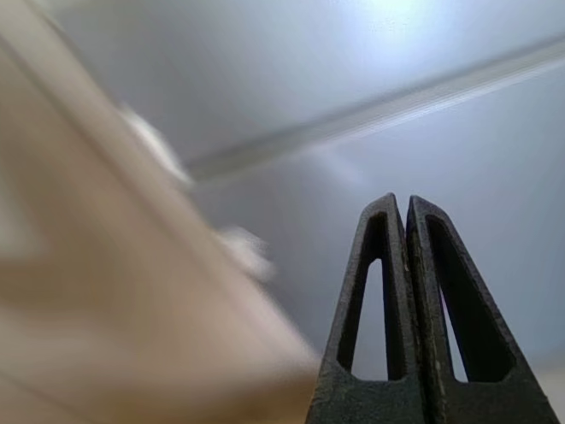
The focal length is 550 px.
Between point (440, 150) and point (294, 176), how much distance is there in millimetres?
172

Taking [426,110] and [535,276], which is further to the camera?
[535,276]

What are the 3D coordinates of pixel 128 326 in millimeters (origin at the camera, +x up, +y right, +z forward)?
(-196, -260, 983)

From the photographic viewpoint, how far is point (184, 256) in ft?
2.810

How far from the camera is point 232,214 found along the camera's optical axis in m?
0.680

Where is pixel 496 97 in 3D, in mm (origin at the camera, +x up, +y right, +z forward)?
(125, 233, 580)

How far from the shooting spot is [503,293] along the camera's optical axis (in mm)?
857

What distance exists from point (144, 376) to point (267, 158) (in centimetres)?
68.0

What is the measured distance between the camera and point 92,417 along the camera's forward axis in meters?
1.230

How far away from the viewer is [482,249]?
30.18 inches

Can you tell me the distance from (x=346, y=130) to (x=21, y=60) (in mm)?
339

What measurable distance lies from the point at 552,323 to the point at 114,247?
75.7 centimetres

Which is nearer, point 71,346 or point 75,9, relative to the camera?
point 75,9

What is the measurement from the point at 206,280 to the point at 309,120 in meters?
0.404

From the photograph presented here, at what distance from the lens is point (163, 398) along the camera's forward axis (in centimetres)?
120.0

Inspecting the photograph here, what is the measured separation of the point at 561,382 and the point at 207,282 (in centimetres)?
73.9

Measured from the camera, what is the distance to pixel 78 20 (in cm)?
55.3

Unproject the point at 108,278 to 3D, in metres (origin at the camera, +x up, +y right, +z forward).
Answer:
(-0.101, -0.262, 0.879)

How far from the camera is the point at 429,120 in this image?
0.595 metres

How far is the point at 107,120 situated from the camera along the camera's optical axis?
66.9 cm
